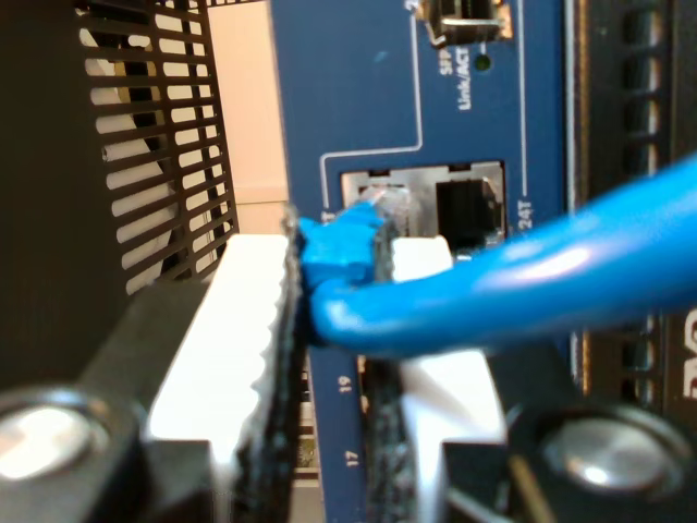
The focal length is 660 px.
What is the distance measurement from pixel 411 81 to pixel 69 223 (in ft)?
0.817

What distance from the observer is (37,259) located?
28.7 centimetres

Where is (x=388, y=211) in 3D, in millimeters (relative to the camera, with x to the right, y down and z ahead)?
(5, -8, 109)

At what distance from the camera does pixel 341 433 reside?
0.119m

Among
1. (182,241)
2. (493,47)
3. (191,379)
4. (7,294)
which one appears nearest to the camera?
(191,379)

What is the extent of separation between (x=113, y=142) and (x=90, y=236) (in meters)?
0.054

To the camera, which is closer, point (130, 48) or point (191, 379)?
point (191, 379)

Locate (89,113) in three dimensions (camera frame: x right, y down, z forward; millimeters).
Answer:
(-129, -71, 324)

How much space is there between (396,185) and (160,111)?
33.0 cm

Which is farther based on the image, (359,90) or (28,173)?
(28,173)

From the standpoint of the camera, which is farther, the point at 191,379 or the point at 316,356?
the point at 316,356

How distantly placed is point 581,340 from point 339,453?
0.049 meters

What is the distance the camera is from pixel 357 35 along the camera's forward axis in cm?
10.1

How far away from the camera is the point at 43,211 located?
29.0 cm

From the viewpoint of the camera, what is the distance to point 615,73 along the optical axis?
3.42 inches

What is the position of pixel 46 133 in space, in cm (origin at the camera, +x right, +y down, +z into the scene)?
(-13.6, -5.5, 29.3)

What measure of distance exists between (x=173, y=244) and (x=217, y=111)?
13.7cm

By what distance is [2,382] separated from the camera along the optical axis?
0.266 m

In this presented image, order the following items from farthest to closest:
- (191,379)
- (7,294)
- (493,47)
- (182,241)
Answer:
(182,241), (7,294), (493,47), (191,379)

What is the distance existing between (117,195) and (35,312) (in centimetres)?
8.4

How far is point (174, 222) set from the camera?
0.417 metres

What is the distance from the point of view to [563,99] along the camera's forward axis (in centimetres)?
9.9

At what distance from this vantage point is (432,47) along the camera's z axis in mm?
99
